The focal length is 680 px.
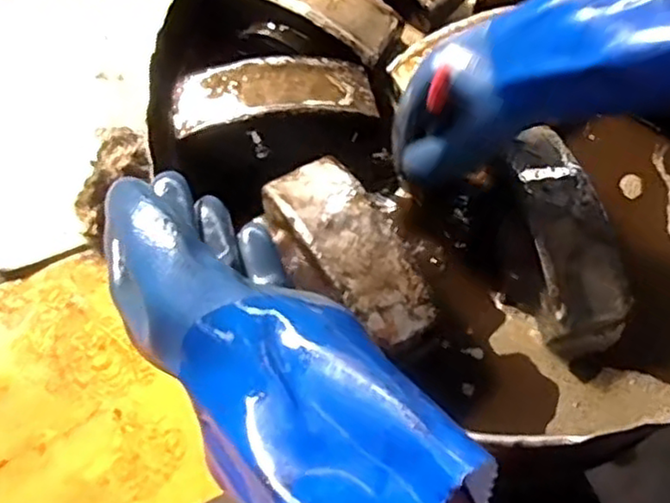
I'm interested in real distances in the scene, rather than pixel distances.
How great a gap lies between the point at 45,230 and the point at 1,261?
66 mm

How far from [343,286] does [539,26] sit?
213 mm

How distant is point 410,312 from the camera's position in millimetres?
475

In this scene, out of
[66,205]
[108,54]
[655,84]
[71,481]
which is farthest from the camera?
[108,54]

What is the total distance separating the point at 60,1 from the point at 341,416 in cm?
106.9

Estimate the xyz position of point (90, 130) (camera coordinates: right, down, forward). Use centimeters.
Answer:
(-35.6, -17.9, 102.0)

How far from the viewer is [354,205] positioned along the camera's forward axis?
19.57 inches

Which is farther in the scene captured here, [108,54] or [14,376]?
[108,54]

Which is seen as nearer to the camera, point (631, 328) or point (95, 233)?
point (631, 328)

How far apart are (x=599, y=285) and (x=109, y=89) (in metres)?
0.83

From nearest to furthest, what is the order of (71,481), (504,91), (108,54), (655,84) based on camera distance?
(655,84) → (504,91) → (71,481) → (108,54)

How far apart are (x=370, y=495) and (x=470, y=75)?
0.28 m

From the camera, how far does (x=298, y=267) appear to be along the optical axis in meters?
0.50

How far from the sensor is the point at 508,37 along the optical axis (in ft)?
1.34

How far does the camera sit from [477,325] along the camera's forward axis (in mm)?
532

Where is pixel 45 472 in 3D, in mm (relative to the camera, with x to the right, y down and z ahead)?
(-340, 259, 866)

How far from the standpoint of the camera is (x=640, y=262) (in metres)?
0.54

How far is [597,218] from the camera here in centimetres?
48.8

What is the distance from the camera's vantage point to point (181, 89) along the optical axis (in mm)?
554

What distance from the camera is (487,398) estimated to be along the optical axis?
0.51 metres

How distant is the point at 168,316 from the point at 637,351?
1.243 feet

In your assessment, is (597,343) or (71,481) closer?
(597,343)

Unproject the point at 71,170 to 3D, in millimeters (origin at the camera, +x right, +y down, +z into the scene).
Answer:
(-371, -117, 995)
